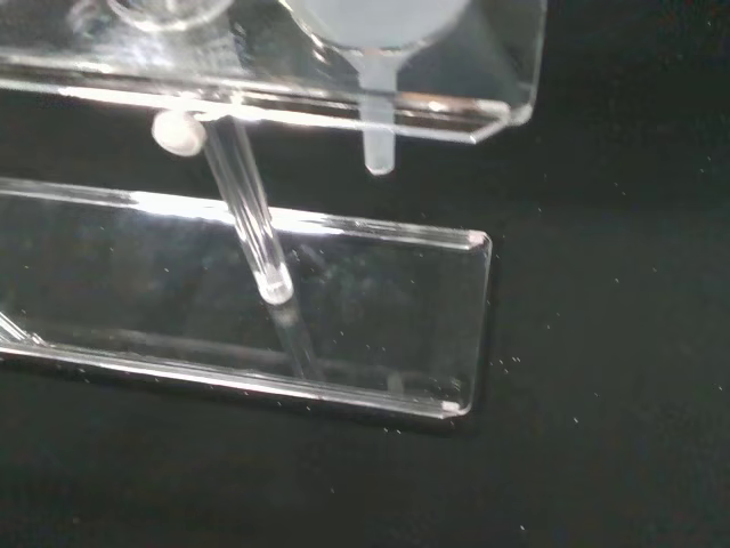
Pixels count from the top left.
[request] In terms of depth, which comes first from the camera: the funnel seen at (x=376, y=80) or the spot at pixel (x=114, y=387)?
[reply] the funnel seen at (x=376, y=80)
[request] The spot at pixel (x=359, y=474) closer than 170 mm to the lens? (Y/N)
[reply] N
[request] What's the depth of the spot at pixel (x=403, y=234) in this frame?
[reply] 350 mm
